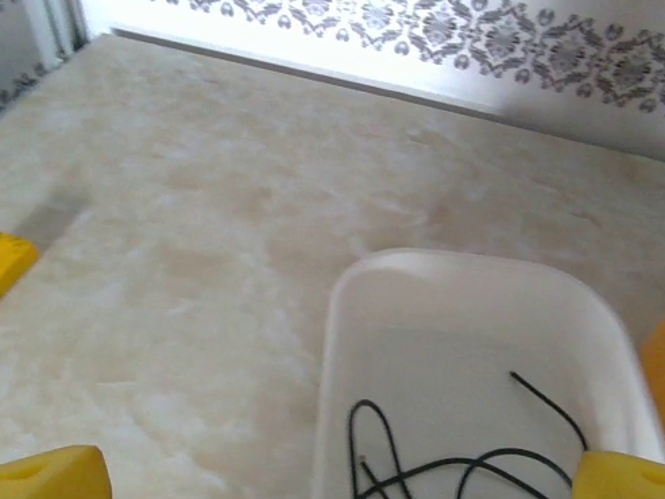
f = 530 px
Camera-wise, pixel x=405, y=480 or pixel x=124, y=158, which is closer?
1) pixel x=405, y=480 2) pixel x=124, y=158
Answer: 1
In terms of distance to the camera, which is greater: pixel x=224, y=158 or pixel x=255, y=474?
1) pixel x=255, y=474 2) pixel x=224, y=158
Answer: 2
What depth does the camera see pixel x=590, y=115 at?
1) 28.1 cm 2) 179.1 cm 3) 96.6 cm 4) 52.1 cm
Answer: 4
